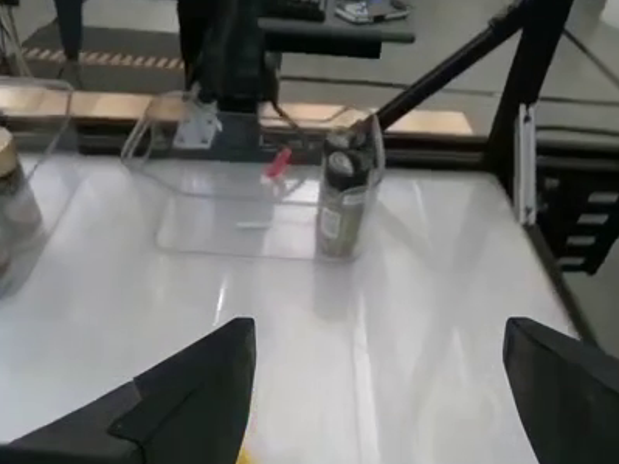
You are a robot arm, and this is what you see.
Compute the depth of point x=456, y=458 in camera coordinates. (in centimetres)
38.2
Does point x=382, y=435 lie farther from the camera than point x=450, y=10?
nope
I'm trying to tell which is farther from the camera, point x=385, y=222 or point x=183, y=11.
point x=183, y=11
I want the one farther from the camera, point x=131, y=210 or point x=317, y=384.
point x=131, y=210
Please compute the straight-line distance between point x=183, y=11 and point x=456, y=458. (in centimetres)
87.1
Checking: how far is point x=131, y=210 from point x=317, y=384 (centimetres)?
31.1
